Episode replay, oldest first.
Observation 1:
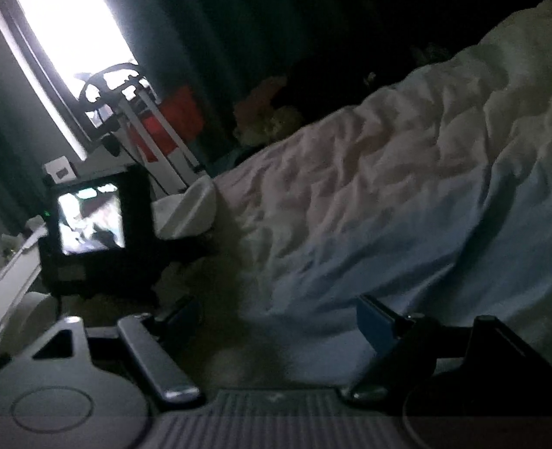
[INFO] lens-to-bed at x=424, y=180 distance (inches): 12.4
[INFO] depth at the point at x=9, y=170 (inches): 61.5
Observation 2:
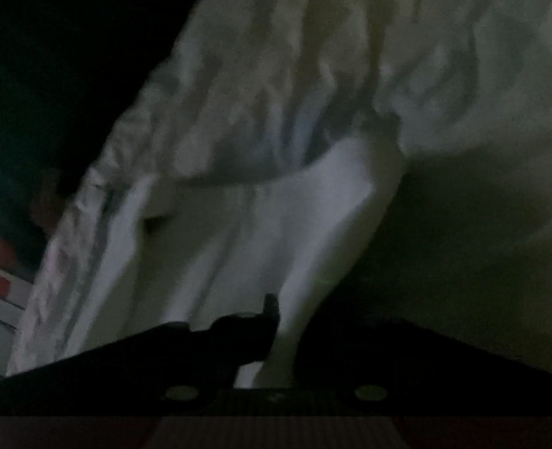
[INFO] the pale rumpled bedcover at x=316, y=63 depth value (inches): 10.2
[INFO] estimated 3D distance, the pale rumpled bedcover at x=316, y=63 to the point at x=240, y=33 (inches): 8.0
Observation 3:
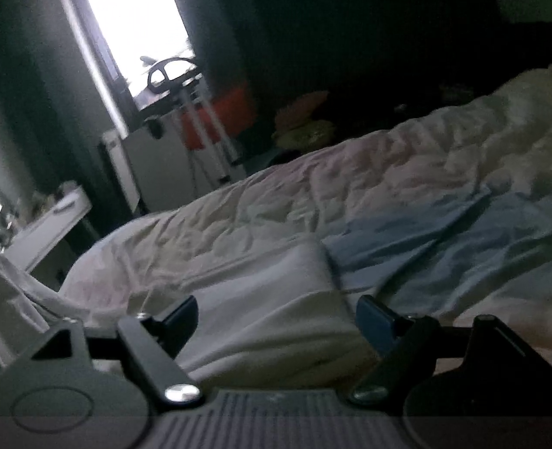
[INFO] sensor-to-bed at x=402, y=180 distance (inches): 20.2
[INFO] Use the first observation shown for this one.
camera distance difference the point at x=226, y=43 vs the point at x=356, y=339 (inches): 47.3
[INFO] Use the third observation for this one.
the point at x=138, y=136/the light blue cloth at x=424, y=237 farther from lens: point at x=138, y=136
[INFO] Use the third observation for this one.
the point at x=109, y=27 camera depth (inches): 65.0
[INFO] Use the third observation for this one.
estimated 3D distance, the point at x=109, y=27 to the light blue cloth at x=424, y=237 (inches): 88.7
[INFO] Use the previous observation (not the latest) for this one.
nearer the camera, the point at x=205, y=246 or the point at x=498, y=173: point at x=498, y=173
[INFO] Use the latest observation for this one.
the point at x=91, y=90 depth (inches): 68.3
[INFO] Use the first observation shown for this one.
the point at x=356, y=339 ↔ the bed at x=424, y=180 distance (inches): 7.6
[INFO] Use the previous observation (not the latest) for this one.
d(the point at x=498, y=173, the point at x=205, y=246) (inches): 7.2
